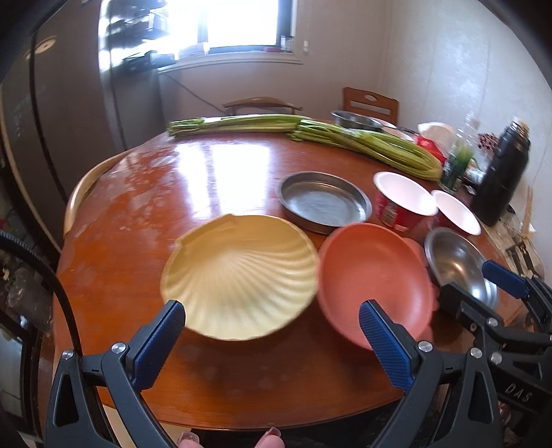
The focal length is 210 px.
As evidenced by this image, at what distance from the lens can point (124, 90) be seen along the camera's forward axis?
0.572 metres

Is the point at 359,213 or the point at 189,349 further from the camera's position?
the point at 359,213

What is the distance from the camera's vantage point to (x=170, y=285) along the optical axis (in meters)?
0.179

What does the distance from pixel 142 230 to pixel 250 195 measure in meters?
0.170

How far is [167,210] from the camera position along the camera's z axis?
0.288 m

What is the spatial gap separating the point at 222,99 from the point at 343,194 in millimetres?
1226

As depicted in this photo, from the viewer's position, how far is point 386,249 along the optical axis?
0.766 feet

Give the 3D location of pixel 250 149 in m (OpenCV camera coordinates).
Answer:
(-0.053, -0.206, 0.445)

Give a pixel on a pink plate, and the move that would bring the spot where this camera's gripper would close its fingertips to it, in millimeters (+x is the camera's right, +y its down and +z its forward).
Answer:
(373, 279), offset (111, 9, 86)

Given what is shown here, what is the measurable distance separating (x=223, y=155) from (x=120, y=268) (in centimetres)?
31.3

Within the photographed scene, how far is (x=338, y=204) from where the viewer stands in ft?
1.029

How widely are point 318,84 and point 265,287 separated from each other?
144.3cm

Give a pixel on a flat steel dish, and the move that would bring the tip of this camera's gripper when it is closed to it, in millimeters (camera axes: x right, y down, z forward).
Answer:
(324, 203), offset (77, -91, 182)

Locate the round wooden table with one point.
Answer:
[145, 192]

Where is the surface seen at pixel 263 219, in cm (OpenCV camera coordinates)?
(-1.2, -2.5, 24.4)

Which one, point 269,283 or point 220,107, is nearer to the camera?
point 269,283

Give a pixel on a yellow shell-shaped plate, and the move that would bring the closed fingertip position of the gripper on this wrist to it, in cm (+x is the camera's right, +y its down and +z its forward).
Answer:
(241, 275), offset (-3.3, 0.1, 8.1)

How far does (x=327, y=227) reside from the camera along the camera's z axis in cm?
24.8

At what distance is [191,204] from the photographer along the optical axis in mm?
299

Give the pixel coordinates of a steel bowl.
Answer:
[459,265]

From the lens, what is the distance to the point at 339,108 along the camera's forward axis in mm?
1233

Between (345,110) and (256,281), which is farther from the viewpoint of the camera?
(345,110)
